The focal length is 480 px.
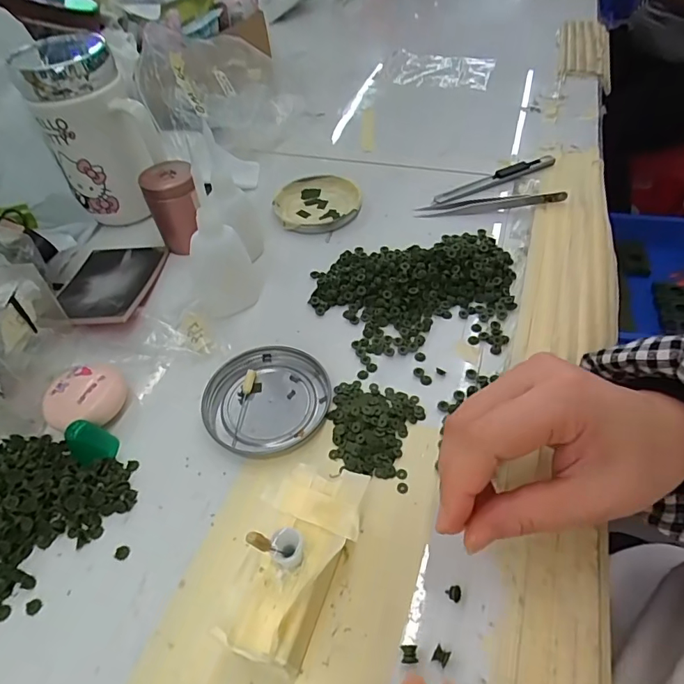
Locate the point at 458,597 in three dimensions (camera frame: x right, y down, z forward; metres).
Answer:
(0.055, 0.121, 0.228)

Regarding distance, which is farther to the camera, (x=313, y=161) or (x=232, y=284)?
(x=313, y=161)

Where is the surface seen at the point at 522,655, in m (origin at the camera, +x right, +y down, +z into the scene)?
(0.080, 0.139, 0.213)

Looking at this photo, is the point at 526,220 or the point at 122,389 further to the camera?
the point at 526,220

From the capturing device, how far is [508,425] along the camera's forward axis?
0.636 feet

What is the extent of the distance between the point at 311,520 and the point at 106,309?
0.23 metres

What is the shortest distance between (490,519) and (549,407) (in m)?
0.05

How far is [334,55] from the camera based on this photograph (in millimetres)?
829

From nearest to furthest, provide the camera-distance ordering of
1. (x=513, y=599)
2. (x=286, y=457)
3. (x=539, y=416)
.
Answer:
(x=539, y=416)
(x=513, y=599)
(x=286, y=457)

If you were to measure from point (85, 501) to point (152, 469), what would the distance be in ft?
0.12

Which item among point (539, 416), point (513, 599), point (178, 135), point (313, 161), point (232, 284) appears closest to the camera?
point (539, 416)

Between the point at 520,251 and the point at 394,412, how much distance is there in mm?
186

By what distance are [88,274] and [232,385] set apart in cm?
17.8

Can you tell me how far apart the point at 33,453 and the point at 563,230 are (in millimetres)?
414

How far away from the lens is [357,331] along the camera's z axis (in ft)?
1.12

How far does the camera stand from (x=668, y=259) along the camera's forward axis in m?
1.00

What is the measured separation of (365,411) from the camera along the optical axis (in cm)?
29.1

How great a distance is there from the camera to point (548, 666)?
0.21 meters

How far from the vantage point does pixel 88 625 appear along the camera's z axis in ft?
0.77

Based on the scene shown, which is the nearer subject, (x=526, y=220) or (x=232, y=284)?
(x=232, y=284)

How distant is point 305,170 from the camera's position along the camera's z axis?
508 millimetres

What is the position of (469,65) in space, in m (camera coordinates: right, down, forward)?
(0.167, -0.361, 0.629)

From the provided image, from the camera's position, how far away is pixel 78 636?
0.23 m
